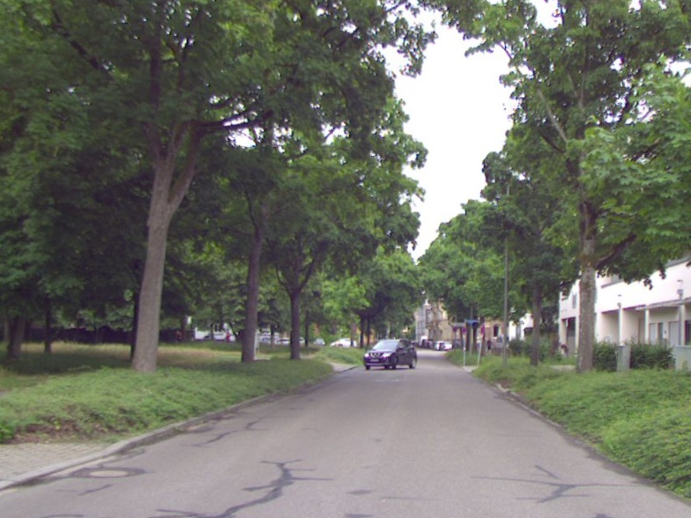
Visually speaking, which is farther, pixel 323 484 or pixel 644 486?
pixel 644 486

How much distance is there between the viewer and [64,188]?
875 inches

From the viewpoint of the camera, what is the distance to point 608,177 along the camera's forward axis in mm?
13820

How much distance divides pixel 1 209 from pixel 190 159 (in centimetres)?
727

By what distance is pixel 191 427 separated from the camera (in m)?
15.1

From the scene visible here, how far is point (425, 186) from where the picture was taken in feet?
95.5

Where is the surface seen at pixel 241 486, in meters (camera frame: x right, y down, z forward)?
(-1.04, 2.19, 8.58)

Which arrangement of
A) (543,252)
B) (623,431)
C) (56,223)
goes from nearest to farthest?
(623,431), (56,223), (543,252)

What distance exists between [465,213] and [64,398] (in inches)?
1998

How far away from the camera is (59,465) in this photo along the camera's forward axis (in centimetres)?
1003

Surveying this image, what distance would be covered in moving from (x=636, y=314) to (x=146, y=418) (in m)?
44.1

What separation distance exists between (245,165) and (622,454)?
12049 millimetres

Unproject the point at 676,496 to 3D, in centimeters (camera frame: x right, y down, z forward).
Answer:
(338, 233, 870)

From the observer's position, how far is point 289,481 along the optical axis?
8.97m

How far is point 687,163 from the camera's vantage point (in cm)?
1340

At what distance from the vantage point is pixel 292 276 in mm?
38344

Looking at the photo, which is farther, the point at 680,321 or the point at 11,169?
the point at 680,321

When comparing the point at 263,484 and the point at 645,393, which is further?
the point at 645,393

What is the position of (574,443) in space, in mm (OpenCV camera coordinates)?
(3524, 2735, 13240)

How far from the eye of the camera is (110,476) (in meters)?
9.58

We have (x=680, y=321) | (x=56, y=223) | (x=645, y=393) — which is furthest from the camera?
(x=680, y=321)

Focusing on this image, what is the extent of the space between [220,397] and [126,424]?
5.17 meters

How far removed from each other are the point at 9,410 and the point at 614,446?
852 cm
